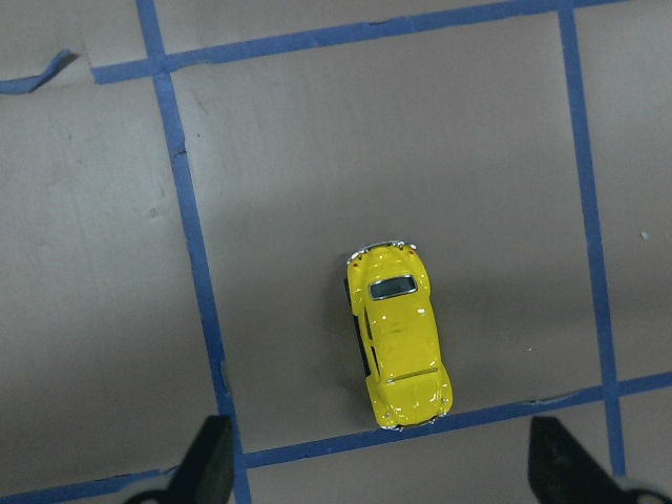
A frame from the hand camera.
> In gripper-forward terms, how far away is the car seen at (410, 387) from the tips (cm)? Just the number.
11.0
> Does reaching the car seen at (410, 387) mean moving the hand left or right?
right
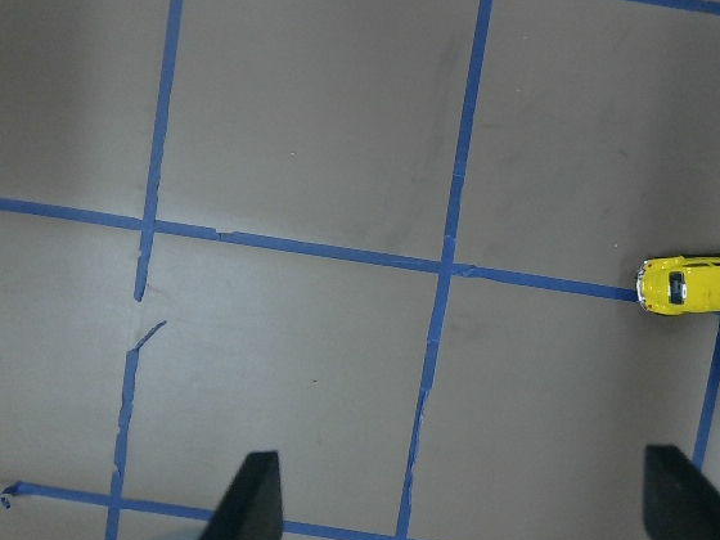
> In gripper-forward terms, how far away is the car seen at (678, 284) from the tips (cm)? Just the number.
30.9
> Does reaching the car seen at (678, 284) mean moving the hand left or right?
right
